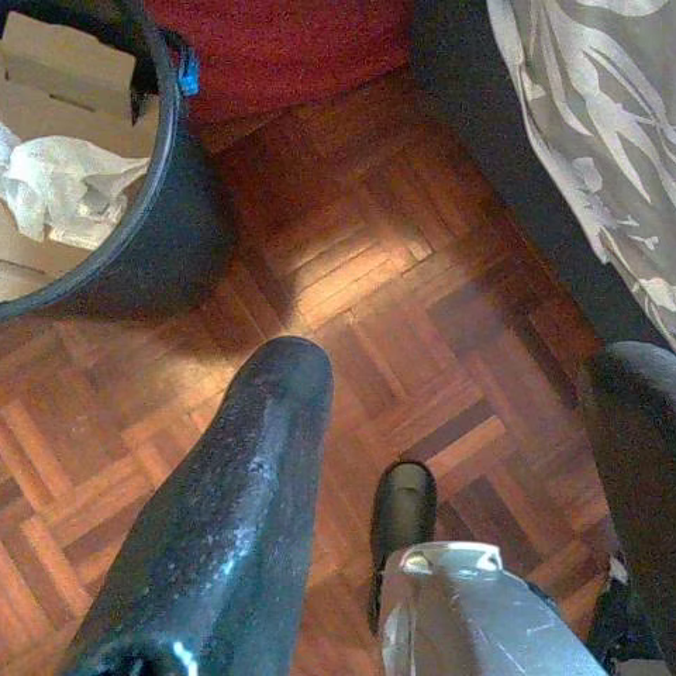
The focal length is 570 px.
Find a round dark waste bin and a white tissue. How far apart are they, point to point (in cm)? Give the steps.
Round dark waste bin: at (140, 259), depth ≈ 41.7 cm
White tissue: at (62, 183), depth ≈ 49.5 cm
Offset in the image plane ≈ 13.4 cm
Depth offset = 49.5 - 41.7 = 7.8 cm
Straight-line distance = sqrt(offset in the image plane^2 + depth offset^2) = sqrt(13.4^2 + 7.8^2) = 15.5 cm
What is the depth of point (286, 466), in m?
0.068
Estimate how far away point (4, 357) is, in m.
0.643
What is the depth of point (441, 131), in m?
0.686
